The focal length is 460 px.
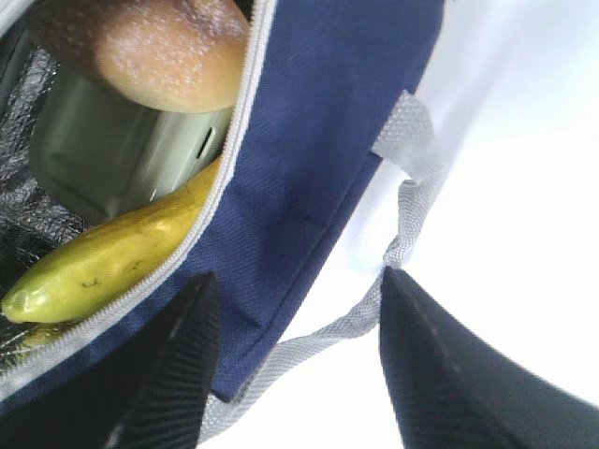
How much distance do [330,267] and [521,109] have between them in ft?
0.47

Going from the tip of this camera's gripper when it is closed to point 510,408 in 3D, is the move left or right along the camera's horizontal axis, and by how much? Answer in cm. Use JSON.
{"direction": "right", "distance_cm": 3.0}

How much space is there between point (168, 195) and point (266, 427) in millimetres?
177

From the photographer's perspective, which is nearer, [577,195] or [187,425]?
[187,425]

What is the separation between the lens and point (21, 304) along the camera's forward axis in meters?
0.20

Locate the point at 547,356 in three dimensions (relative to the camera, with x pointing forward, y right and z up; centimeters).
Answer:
(26.0, 13.9, -8.4)

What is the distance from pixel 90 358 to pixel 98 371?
14.2 centimetres

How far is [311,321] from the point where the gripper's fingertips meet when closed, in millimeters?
183

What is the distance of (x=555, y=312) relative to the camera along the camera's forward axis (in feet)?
0.85

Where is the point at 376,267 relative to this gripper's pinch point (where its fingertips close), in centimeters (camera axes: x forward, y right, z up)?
(16.4, 4.8, -1.2)

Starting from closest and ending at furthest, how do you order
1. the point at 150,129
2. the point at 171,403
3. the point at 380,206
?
the point at 171,403 < the point at 150,129 < the point at 380,206

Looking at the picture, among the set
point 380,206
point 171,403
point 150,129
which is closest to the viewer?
point 171,403

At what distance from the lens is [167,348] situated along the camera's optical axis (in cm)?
8.2

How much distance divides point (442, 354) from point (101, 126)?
0.22 m

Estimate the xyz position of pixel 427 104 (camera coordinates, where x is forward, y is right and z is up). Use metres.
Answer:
(0.272, 0.074, 0.061)

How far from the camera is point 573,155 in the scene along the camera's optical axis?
0.829 ft

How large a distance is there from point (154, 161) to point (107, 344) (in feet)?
0.30

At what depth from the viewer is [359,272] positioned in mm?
288

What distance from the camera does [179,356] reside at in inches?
3.41

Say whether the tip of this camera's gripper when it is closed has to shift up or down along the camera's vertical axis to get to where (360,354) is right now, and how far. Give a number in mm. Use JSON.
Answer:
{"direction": "down", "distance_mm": 67}

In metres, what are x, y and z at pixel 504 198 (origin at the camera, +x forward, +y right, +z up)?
(0.264, 0.116, 0.005)

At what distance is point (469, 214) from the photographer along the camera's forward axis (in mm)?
270

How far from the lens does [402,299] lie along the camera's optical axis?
0.10m

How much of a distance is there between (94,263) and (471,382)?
18.5 cm

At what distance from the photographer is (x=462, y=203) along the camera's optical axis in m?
0.27

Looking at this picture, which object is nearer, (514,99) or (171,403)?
(171,403)

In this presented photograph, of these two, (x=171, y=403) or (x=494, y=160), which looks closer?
(x=171, y=403)
